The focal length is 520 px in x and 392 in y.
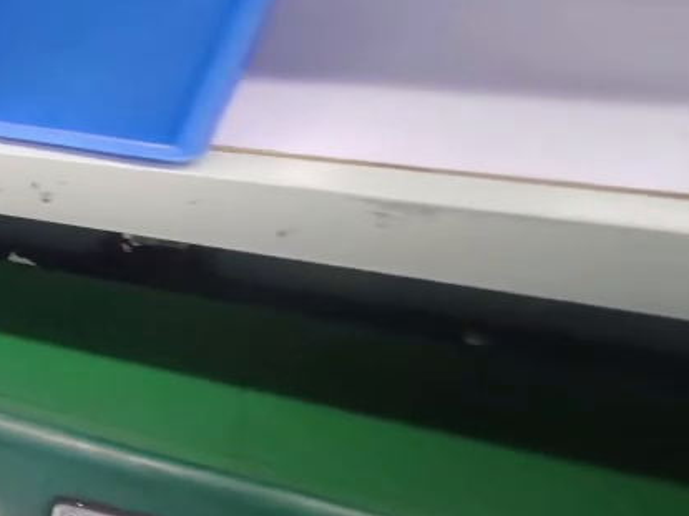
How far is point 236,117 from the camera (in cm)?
42.0

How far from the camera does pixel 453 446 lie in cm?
79.5

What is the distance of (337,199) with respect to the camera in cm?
26.6

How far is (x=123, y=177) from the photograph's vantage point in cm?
23.8

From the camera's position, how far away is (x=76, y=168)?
0.761ft
